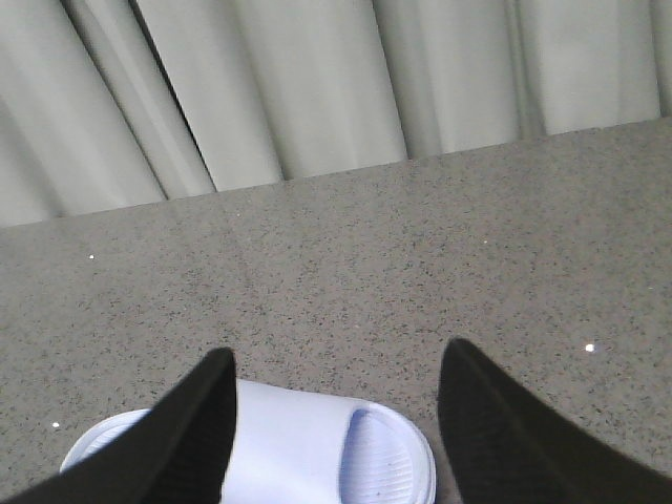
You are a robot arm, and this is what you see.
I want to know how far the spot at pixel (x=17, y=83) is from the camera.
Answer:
about 0.668 m
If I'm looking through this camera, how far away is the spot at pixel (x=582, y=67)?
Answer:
about 0.588 m
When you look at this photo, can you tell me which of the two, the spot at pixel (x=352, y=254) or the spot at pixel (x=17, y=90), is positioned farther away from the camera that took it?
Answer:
the spot at pixel (x=17, y=90)
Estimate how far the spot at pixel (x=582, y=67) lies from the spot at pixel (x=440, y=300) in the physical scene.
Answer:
about 0.351 m
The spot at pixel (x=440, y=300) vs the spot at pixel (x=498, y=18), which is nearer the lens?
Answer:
the spot at pixel (x=440, y=300)
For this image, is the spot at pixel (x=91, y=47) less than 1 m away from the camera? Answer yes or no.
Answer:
yes
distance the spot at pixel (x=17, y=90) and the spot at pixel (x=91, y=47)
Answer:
about 0.133 m
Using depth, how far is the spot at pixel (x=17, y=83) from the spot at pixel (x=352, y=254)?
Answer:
about 0.505 m
